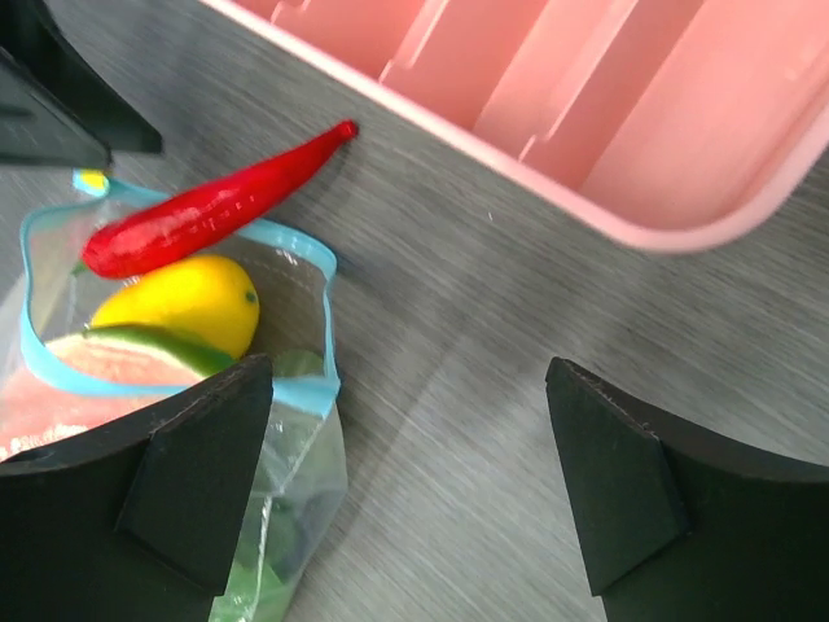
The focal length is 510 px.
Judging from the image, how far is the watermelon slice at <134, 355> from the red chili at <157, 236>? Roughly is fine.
7 centimetres.
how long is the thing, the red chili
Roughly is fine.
13 centimetres.
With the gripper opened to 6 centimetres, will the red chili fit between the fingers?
Yes.
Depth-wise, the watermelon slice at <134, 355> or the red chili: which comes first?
The watermelon slice.
